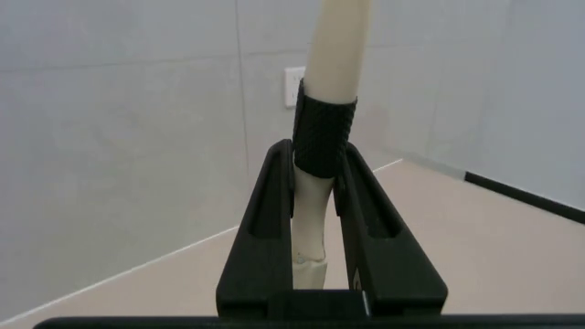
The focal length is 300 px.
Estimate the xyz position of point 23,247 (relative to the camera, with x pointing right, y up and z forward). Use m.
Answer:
(-0.385, -0.108, 0.429)

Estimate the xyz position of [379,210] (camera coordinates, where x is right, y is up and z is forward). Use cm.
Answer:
(2.6, -1.1, 8.6)

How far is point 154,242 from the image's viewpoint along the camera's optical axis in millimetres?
552

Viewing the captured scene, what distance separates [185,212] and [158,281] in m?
0.129

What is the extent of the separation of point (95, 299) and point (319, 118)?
1.836 ft

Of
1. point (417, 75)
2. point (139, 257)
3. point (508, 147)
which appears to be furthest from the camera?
point (508, 147)

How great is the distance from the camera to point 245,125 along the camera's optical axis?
59.1 cm

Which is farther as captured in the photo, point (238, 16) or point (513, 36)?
point (513, 36)

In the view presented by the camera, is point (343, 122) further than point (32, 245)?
No

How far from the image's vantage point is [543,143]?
1.058m

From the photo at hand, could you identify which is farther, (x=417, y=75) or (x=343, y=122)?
(x=417, y=75)

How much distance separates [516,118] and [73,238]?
1364mm

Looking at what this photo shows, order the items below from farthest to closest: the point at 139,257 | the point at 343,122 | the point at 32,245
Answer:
1. the point at 139,257
2. the point at 32,245
3. the point at 343,122

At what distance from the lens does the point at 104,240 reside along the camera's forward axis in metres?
0.496

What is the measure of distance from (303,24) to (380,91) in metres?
0.331

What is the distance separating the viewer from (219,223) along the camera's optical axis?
0.631 meters

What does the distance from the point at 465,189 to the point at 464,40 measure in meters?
0.534

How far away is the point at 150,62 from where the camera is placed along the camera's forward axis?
0.453m

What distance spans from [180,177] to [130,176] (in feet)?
0.274

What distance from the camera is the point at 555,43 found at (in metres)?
1.004

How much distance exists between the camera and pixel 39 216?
43.0 cm

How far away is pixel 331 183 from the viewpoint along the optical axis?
4.06 inches

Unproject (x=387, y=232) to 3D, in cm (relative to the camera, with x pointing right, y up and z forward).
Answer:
(2.7, -1.6, 8.1)
